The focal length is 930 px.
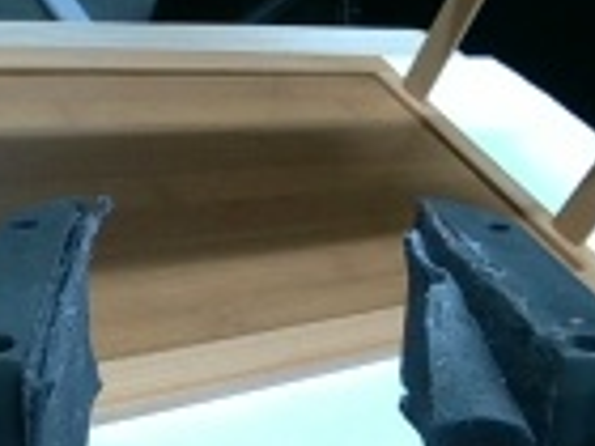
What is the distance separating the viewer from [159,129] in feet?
1.519

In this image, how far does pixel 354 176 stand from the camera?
19.73 inches

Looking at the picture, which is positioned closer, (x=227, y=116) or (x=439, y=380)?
(x=439, y=380)

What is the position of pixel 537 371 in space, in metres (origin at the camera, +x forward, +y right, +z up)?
(0.081, 0.020, -0.013)

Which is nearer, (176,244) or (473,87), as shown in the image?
(176,244)

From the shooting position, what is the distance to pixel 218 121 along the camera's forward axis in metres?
0.491

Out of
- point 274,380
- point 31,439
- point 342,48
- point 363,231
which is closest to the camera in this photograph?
point 31,439

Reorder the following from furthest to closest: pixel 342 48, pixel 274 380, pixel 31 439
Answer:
pixel 342 48 > pixel 274 380 > pixel 31 439

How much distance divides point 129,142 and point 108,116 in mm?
21

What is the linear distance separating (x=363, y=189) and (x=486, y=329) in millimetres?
403

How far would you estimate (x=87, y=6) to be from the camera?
6.843ft

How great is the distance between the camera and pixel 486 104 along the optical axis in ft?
2.192

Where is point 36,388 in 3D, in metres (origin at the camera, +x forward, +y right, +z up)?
(0.074, -0.022, -0.014)

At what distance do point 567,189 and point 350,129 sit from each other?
0.152 m

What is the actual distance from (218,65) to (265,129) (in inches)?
2.31

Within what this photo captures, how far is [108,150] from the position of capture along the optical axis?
0.430 meters

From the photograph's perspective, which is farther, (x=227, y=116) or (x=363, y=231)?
(x=227, y=116)

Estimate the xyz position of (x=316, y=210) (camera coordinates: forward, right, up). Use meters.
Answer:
(0.461, 0.008, 0.006)

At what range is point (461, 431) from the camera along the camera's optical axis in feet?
0.274

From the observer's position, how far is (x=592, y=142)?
683 millimetres

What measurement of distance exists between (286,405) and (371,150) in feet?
0.704

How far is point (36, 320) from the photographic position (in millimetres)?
79

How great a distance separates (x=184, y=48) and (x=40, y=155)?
6.94 inches
